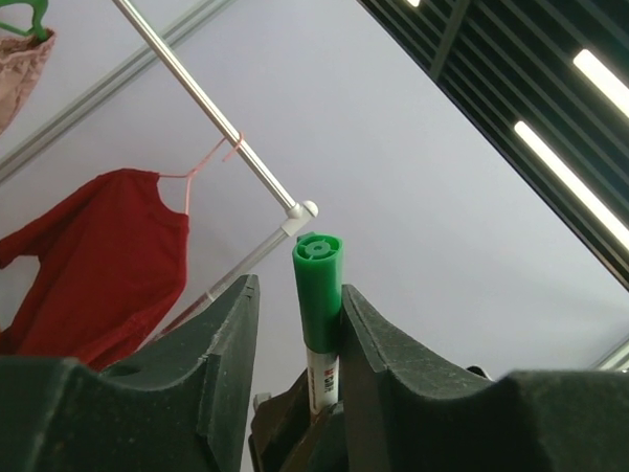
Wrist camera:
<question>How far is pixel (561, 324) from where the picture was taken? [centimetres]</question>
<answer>Roughly 81.6 centimetres.</answer>
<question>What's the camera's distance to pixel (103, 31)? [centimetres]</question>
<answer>Roughly 87.0 centimetres from the viewpoint.</answer>
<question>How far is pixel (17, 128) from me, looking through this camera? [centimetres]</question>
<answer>Approximately 86.5 centimetres.</answer>
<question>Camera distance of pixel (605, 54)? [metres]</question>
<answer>It's roughly 1.938 metres from the lens.</answer>
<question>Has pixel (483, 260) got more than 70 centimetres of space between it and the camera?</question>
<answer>Yes.</answer>
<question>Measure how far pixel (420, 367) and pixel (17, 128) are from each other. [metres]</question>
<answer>Around 1.021 metres.</answer>
